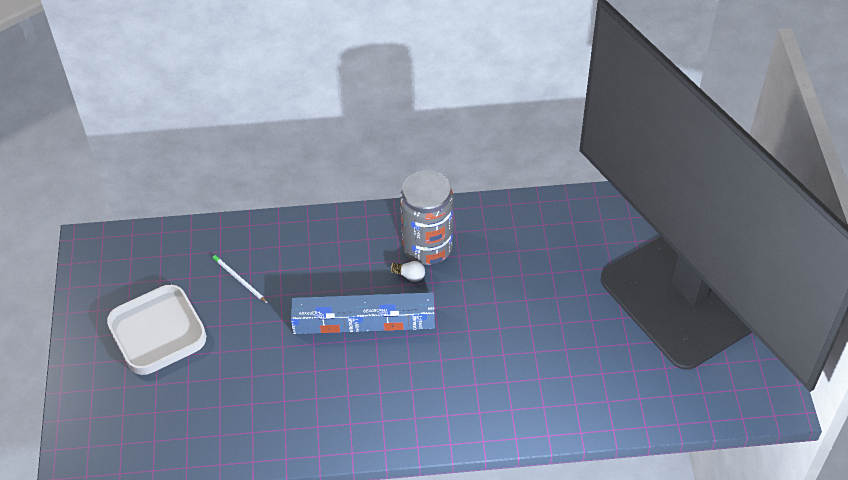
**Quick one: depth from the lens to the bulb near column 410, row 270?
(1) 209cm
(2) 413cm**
(1) 209cm

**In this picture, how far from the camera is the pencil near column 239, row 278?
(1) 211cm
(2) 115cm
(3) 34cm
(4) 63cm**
(1) 211cm

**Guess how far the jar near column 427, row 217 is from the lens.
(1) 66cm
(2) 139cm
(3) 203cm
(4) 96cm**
(3) 203cm

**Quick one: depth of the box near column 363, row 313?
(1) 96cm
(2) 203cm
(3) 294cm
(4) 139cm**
(2) 203cm

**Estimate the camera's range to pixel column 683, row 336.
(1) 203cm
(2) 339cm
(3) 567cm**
(1) 203cm

